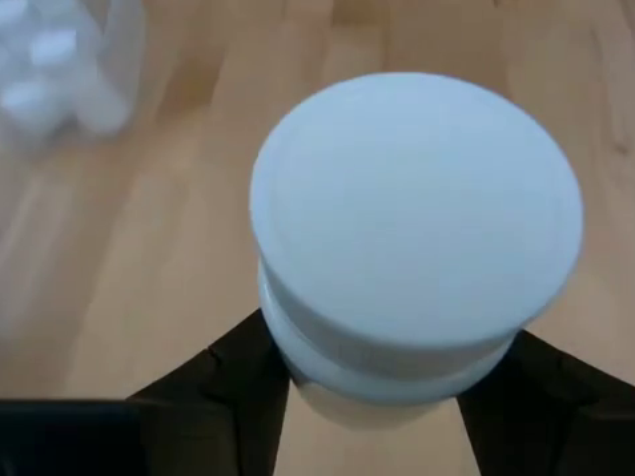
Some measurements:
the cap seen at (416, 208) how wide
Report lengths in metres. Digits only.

0.039

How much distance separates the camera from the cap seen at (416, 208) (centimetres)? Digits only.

5.2

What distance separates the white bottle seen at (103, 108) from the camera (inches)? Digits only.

13.4

